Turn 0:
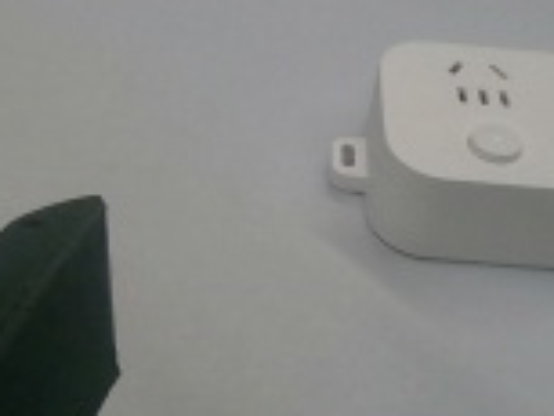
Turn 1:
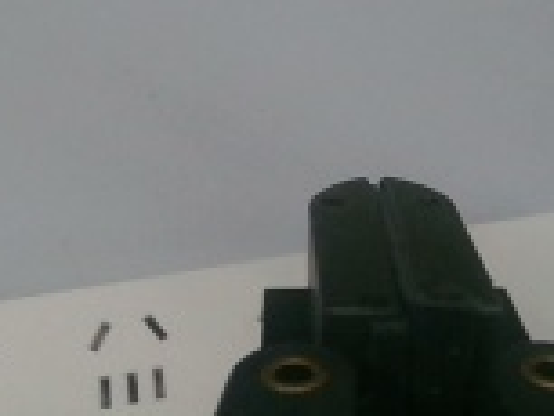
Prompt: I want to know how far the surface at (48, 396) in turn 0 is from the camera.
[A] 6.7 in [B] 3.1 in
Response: [B]

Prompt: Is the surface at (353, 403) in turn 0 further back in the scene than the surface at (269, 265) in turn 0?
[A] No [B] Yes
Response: [A]

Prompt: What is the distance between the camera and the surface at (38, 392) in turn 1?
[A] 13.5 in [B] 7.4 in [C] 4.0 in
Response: [B]

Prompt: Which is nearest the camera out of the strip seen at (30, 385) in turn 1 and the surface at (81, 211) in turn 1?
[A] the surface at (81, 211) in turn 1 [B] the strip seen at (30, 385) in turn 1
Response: [B]

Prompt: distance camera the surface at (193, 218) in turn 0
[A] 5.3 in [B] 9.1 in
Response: [B]

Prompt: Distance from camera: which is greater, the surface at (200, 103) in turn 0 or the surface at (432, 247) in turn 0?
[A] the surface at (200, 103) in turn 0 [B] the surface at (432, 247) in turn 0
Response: [A]

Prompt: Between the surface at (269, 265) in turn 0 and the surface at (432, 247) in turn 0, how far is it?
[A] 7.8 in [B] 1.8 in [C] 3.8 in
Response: [B]

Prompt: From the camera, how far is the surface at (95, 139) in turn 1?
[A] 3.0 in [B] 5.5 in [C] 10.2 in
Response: [C]

